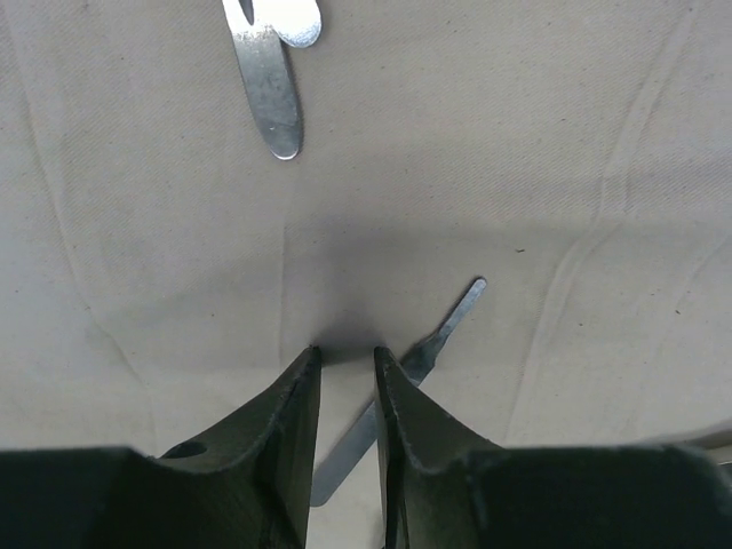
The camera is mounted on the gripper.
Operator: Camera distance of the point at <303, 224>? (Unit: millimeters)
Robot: 123 millimeters.
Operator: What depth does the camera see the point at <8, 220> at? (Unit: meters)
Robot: 0.126 meters.
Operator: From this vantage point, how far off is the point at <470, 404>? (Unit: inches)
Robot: 6.0 inches.
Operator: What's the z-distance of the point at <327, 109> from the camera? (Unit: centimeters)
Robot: 10.7 centimeters.
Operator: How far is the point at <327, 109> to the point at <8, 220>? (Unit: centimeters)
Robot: 9.9 centimeters.
